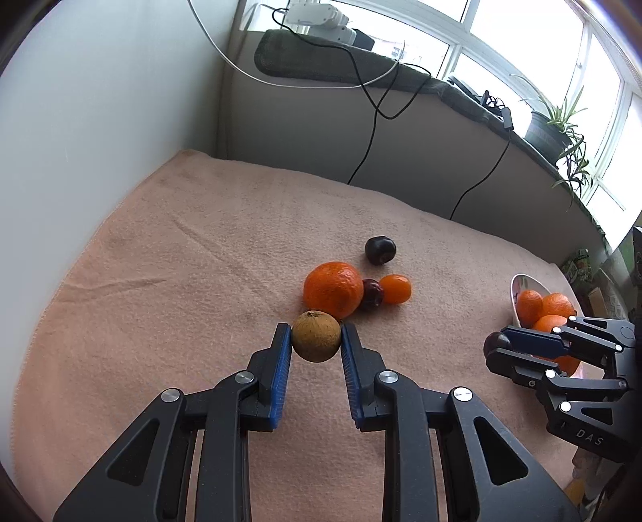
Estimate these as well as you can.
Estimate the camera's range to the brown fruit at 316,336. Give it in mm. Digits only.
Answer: 109
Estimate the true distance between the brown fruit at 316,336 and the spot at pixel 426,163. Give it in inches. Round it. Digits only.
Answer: 17
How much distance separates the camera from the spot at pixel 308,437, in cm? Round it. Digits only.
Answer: 11
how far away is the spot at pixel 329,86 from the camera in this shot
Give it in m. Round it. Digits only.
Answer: 0.32
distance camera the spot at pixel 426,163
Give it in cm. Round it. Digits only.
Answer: 40
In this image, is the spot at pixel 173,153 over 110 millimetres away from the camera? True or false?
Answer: True
